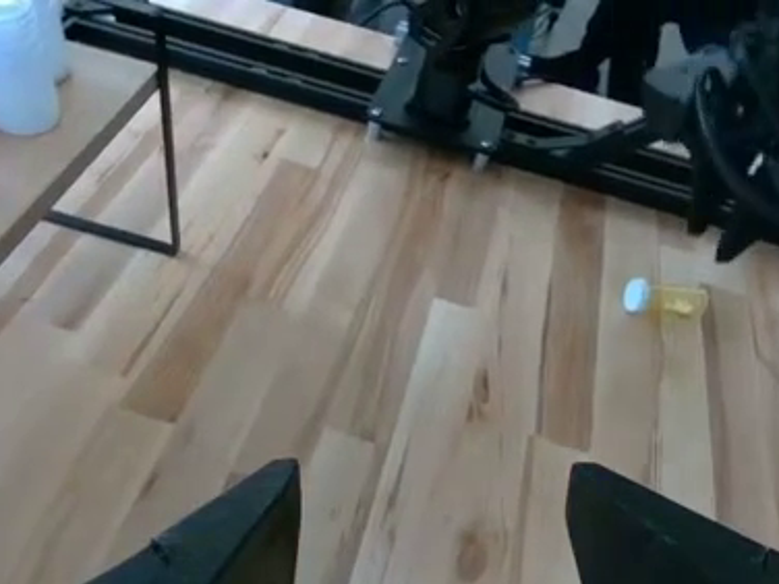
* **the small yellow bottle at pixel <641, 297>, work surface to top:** 1.9 cm.
